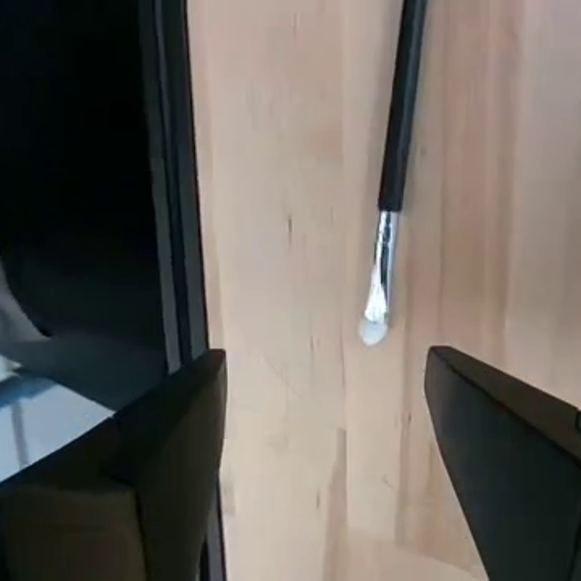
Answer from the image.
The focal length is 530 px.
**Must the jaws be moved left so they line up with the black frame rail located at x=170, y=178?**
yes

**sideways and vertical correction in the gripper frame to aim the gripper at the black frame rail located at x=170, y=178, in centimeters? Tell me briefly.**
Go 5 cm to the left and 3 cm up.

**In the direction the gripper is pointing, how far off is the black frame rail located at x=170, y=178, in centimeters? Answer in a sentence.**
Ignoring sideways offset, the black frame rail located at x=170, y=178 is ahead of the fingertips along the approach axis by 9 cm.

